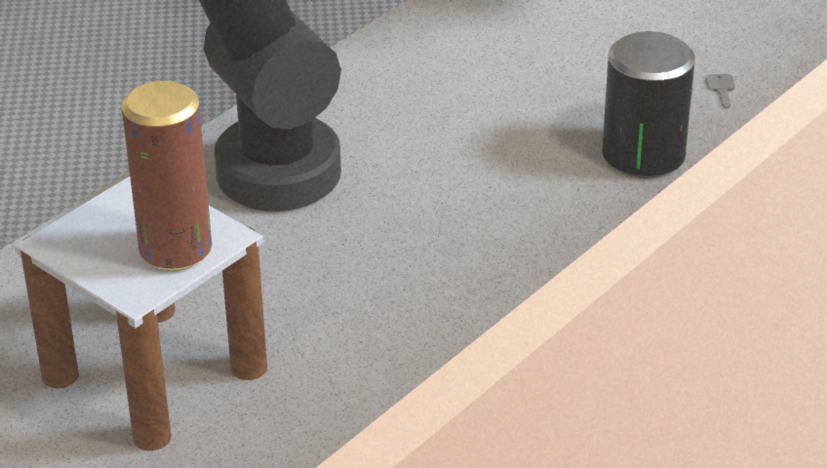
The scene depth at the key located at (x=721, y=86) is 1.8 m.
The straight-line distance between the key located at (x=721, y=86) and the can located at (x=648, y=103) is 0.2 m.
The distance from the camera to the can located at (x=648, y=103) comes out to 1.6 m.
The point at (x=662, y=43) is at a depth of 1.7 m.
